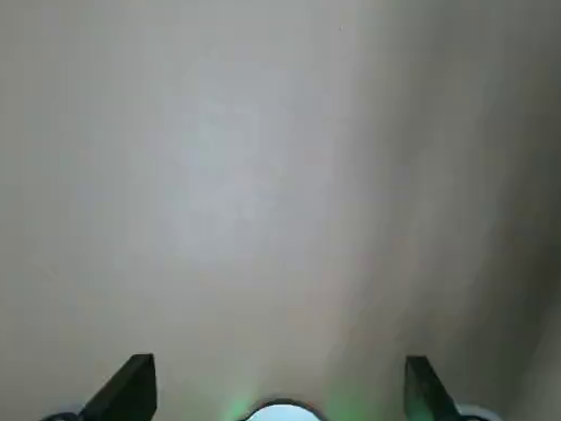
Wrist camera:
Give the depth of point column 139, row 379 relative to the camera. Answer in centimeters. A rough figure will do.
~13 cm
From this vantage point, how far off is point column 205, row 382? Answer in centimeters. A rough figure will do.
~70 cm
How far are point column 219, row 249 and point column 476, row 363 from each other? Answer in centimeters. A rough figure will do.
~45 cm
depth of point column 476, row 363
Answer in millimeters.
~657 mm
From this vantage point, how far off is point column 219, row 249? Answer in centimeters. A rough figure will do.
~64 cm
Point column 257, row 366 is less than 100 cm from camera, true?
Yes
